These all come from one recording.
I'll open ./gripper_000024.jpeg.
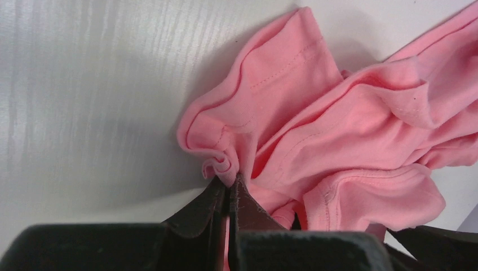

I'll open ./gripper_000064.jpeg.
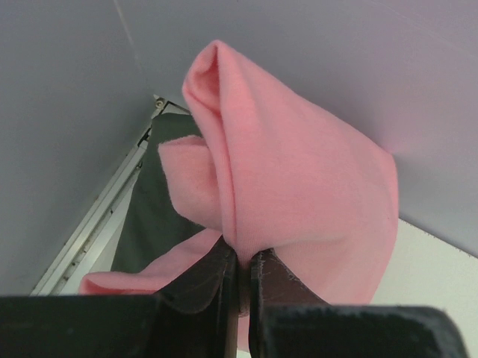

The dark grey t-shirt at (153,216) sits 317mm from the camera.
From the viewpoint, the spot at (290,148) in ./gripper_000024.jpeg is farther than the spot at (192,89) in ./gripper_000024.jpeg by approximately 32mm.
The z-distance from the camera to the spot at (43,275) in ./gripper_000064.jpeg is 364mm.
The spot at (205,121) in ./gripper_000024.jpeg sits 122mm from the camera.
